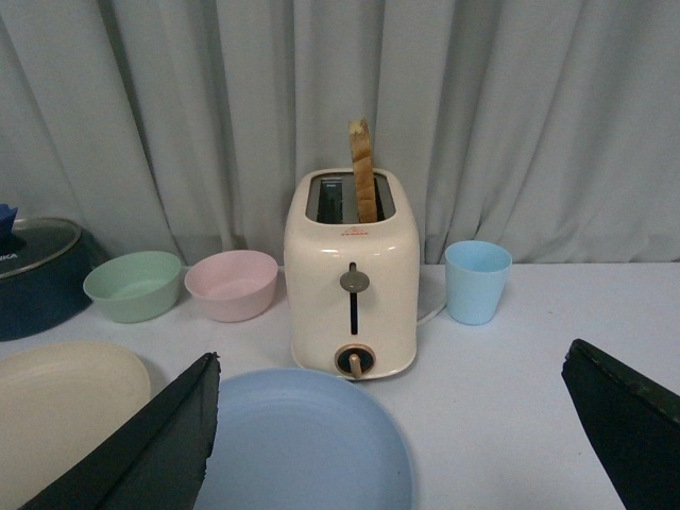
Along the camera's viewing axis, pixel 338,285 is 376 mm out.
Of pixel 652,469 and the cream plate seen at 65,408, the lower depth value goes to pixel 652,469.
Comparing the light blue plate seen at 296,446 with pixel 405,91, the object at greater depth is pixel 405,91.
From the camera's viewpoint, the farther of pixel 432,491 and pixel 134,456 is pixel 432,491.
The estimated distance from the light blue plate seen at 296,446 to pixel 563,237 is 472 mm.
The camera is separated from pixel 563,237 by 606 mm.
